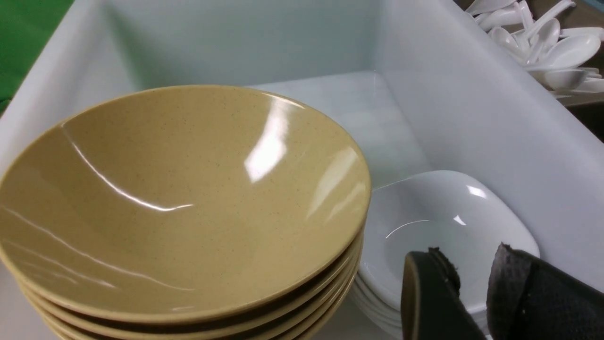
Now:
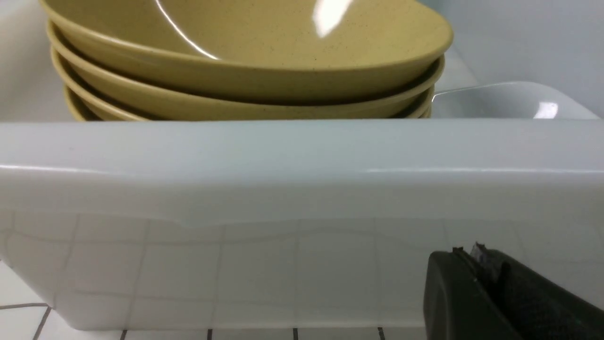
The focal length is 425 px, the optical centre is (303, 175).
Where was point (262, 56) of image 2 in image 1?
[204, 174]
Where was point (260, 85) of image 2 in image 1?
[196, 324]
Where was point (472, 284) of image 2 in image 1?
on the gripper
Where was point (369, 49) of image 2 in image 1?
[300, 168]
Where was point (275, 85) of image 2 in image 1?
[208, 322]
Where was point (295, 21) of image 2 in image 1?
[231, 137]
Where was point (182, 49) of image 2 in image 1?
[127, 188]
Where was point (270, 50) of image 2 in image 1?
[211, 167]
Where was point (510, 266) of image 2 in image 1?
on the gripper
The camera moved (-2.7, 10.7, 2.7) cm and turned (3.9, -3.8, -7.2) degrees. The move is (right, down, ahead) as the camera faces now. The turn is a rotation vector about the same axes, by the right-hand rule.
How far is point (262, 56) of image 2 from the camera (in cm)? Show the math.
In image 1: (204, 174)
Lens distortion: small
Without the rotation = (204, 174) rotated by (-3.9, 3.8, 7.2) degrees = (232, 192)
Disparity in y = 192 − 56 = 136 px
Pixels from centre = 192 − 175 = 17 px
Depth = (focal length × move down − pixels from centre × move ahead) / disparity = (425 × 10.7 − 17 × 2.7) / 136 = (4547.5 − 45.9) / 136 = 4501.6 / 136 = 33.1 cm
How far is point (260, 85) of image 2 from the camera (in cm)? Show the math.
In image 1: (196, 324)
Lens distortion: small
Without the rotation = (196, 324) rotated by (-3.9, 3.8, 7.2) degrees = (203, 341)
Disparity in y = 341 − 85 = 256 px
Pixels from centre = 341 − 175 = 166 px
Depth = (focal length × move down − pixels from centre × move ahead) / disparity = (425 × 10.7 − 166 × 2.7) / 256 = (4547.5 − 448.2) / 256 = 4099.3 / 256 = 16.0 cm
